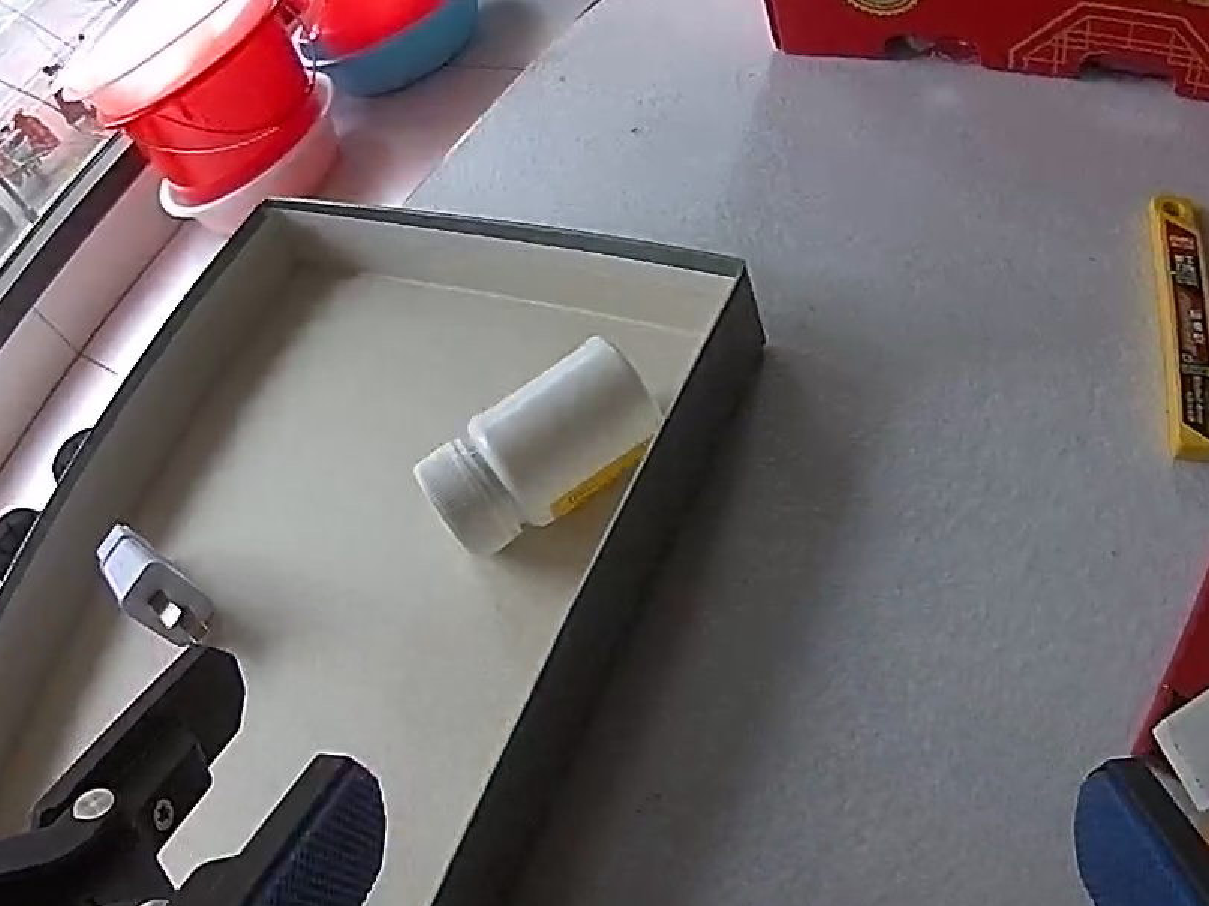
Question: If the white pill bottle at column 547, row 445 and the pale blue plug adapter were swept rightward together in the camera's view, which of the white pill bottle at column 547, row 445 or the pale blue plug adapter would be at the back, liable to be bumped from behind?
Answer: the pale blue plug adapter

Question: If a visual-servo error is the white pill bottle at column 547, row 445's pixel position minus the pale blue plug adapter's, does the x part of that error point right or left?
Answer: right

